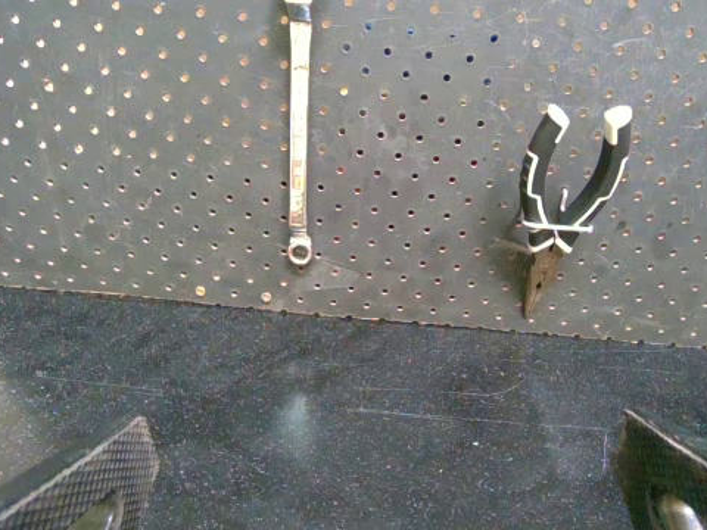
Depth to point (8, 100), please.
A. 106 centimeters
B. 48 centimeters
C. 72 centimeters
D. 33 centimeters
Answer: D. 33 centimeters
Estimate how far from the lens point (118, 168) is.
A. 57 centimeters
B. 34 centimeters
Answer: B. 34 centimeters
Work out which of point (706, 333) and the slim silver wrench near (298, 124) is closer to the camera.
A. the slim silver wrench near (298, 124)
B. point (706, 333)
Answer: A. the slim silver wrench near (298, 124)
